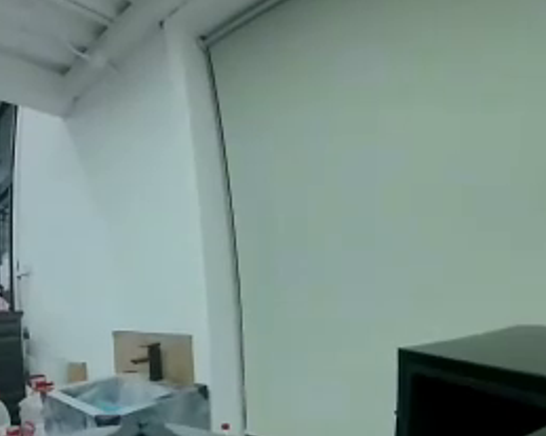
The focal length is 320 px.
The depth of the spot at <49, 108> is 6.6 ft.
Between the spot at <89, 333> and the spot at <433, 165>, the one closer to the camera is the spot at <433, 165>.
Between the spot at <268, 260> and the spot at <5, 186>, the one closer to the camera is the spot at <268, 260>.
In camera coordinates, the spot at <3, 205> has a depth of 10.7 ft.
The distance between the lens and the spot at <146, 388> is 3.9 ft.
